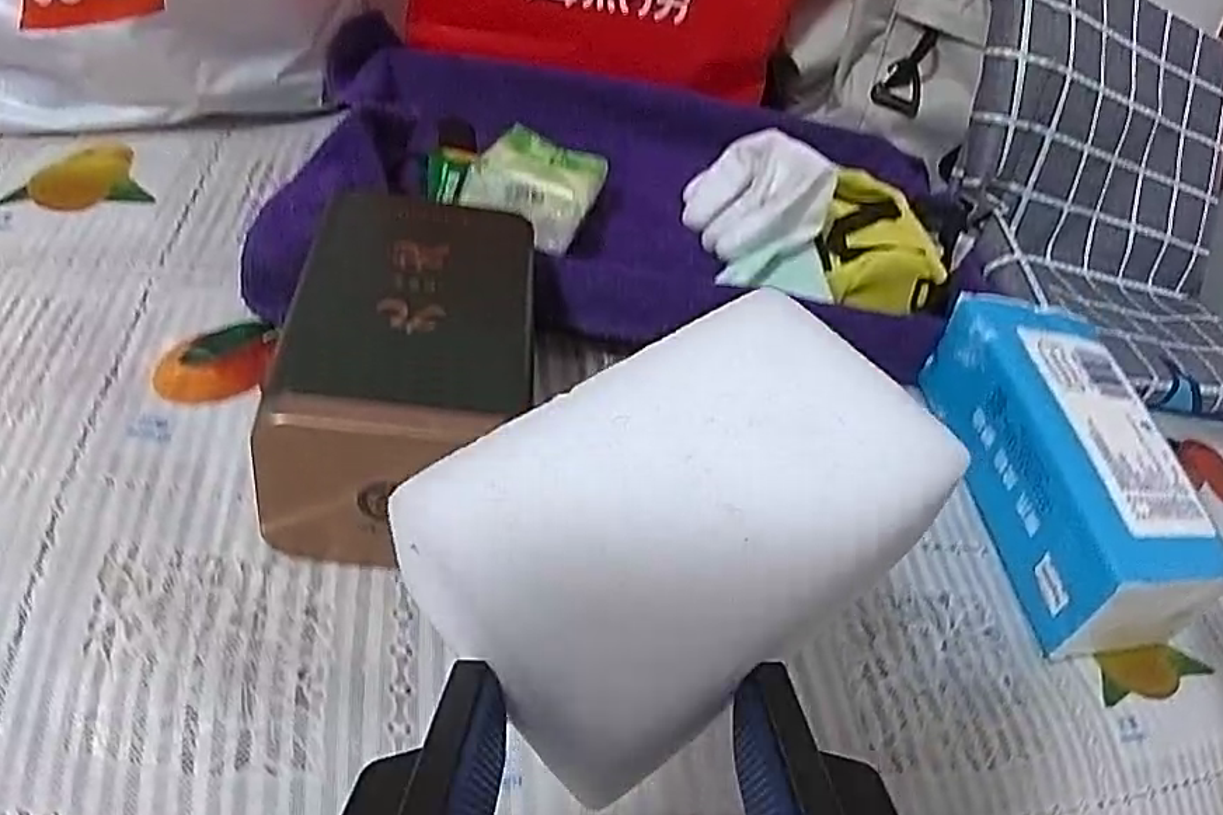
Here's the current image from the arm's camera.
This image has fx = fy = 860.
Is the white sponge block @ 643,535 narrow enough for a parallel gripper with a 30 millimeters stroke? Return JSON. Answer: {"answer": false}
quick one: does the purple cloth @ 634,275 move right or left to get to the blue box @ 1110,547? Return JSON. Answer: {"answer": "right"}
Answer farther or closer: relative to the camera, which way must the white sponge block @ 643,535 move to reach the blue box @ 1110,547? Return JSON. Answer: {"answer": "farther"}
